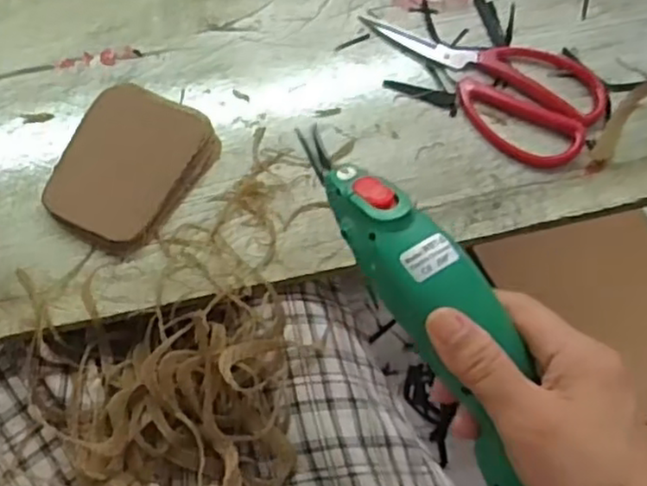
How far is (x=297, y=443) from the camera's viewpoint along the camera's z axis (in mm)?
461

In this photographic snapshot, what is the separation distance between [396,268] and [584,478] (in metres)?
0.111

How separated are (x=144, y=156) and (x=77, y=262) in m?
0.091

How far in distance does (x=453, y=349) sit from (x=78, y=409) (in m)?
0.265

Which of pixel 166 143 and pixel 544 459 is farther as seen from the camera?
pixel 166 143

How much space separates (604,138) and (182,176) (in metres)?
0.317

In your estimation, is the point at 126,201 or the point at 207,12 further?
the point at 207,12

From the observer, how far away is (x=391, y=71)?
1.874ft

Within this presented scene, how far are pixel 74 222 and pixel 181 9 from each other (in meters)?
0.218

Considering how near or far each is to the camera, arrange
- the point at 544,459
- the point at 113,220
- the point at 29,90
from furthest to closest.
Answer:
the point at 29,90 > the point at 113,220 > the point at 544,459

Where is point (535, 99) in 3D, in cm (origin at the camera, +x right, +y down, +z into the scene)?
(15.7, -11.3, 57.1)

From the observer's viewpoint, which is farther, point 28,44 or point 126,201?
point 28,44

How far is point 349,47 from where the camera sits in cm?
57.8

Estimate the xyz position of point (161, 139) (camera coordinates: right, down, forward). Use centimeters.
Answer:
(-12.0, -7.6, 49.2)

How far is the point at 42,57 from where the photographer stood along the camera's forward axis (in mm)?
532

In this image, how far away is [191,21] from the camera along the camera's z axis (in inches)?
22.18

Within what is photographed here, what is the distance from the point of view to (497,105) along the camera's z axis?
1.880ft

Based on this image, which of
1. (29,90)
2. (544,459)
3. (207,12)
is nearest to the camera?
(544,459)

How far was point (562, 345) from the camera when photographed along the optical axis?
33.6 cm

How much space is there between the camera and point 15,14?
54.5 centimetres

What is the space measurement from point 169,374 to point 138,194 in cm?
12.7

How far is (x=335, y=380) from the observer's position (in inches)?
19.02

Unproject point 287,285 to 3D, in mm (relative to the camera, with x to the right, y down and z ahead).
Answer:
(-29, 30, 499)
